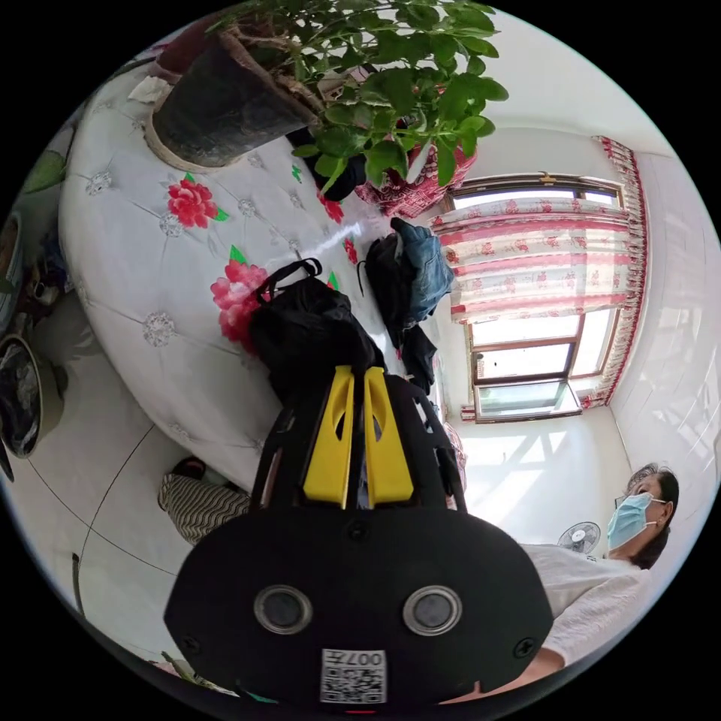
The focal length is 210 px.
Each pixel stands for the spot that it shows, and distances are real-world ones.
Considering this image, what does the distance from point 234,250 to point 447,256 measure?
1.668 meters

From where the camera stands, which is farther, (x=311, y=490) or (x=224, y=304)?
(x=224, y=304)

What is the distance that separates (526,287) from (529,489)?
80.26 inches

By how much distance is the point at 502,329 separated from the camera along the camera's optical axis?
2.008 metres

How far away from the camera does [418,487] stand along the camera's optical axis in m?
0.062

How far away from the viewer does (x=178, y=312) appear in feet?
0.500

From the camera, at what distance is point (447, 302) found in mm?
1812

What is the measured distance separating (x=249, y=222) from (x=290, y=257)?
90mm

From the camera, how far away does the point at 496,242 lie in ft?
4.102

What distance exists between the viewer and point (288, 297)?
0.285m

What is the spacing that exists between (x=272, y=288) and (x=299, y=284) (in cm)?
5.3

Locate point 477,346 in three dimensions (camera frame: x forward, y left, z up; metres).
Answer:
(2.241, -1.343, 0.223)

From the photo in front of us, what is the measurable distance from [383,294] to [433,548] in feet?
2.093

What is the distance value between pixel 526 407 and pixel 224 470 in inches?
125.55

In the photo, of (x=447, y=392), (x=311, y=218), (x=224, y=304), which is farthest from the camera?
(x=447, y=392)

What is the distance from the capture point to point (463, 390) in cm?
245.0

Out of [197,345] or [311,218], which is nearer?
[197,345]

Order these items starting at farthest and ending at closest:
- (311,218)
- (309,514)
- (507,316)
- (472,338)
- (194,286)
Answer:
(472,338)
(507,316)
(311,218)
(194,286)
(309,514)

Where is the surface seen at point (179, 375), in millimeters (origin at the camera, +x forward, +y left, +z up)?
(154, 172, -9)

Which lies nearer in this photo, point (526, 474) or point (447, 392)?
point (526, 474)

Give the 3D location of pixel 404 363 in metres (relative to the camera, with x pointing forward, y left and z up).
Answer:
(0.895, -0.183, 0.008)

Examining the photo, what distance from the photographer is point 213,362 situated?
0.619 feet

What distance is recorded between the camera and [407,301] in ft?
2.011
